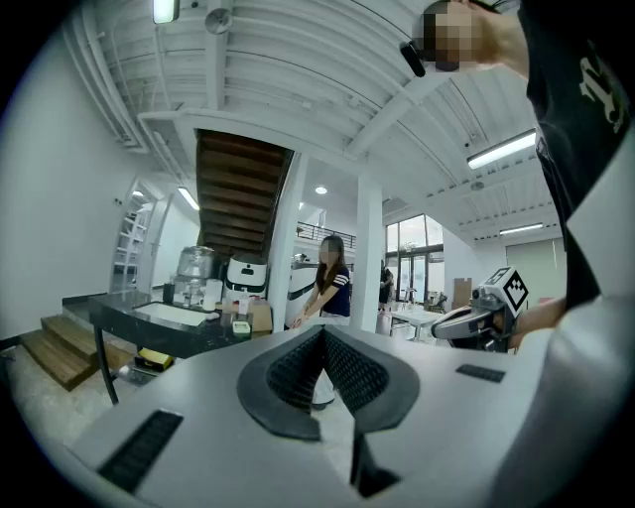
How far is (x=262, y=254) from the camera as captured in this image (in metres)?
3.120

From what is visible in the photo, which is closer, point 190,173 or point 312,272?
point 312,272

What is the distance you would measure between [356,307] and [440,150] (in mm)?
2334

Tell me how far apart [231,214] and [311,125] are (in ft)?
6.552

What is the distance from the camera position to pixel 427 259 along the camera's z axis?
5524 mm

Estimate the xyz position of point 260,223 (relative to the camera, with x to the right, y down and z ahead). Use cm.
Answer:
(-111.0, -55.1, 271.5)

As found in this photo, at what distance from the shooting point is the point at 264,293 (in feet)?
6.755

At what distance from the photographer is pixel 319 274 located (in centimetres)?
134.9

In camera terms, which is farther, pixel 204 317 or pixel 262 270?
pixel 262 270

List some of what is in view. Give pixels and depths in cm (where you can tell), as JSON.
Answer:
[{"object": "person", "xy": [330, 282], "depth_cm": 117.6}, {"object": "black table", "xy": [110, 312]}]

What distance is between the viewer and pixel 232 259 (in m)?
1.948

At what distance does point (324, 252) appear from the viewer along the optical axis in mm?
1247

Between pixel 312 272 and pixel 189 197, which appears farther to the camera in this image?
pixel 189 197

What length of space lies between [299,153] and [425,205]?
2508 mm

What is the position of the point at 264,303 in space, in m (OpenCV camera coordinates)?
(-0.683, 0.637, 1.768)

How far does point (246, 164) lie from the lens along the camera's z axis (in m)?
1.833

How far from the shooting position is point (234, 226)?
254.8 centimetres

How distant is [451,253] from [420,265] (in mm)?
1406
